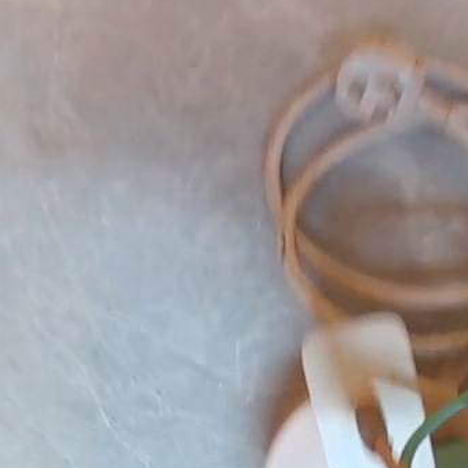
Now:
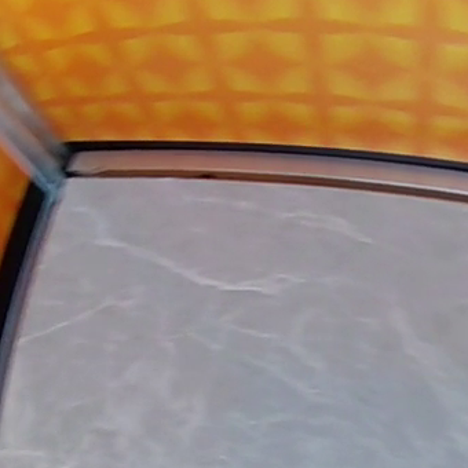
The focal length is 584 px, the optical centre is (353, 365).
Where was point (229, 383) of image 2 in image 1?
out of view
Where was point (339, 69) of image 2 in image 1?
out of view
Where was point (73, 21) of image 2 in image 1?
out of view
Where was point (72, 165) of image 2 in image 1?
out of view
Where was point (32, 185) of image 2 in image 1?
out of view
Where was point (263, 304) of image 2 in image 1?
out of view
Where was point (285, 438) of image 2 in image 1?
[28, 55]
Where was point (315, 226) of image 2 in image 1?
out of view
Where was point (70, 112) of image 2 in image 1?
out of view
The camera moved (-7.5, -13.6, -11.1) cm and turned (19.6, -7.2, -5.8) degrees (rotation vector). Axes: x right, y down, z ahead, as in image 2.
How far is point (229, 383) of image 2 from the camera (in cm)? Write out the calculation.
Same point in image 1: out of view, so can't triangulate
Depth ≈ 41.0 cm
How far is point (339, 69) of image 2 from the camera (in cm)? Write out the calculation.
Same point in image 1: out of view, so can't triangulate
Depth ≈ 36.1 cm
